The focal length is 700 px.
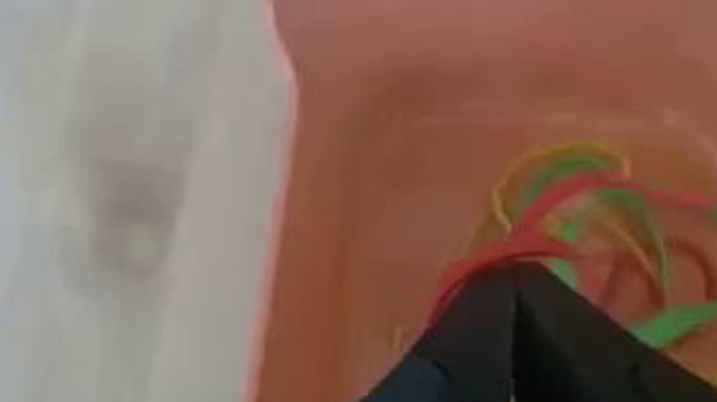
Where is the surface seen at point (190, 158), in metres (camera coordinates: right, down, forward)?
(-0.053, -0.014, 0.231)

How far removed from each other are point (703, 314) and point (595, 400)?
0.141 m

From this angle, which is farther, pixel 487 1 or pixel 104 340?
pixel 104 340

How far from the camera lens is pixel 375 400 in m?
0.066

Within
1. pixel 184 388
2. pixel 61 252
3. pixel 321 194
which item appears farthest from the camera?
pixel 61 252

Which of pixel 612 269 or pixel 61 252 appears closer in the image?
pixel 612 269

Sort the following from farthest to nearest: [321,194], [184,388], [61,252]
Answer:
[61,252], [184,388], [321,194]

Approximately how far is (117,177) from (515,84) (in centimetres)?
12.9

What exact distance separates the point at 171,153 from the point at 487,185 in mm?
102

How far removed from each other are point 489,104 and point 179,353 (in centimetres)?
11.7

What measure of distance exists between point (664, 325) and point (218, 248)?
0.132 m

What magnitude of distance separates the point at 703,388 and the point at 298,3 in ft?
0.420

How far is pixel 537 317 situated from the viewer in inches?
3.36

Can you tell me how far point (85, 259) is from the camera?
0.727 ft

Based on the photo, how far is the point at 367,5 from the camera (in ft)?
0.596

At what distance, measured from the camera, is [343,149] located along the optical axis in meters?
0.194

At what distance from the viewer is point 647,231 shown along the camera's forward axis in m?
0.199

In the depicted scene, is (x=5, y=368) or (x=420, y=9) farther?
(x=5, y=368)

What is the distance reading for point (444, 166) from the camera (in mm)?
212

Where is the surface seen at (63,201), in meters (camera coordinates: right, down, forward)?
(-0.092, 0.000, 0.231)

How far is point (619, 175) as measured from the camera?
8.05 inches

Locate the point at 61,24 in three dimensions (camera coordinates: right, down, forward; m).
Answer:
(-0.104, -0.063, 0.259)

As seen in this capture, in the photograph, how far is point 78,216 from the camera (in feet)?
0.747
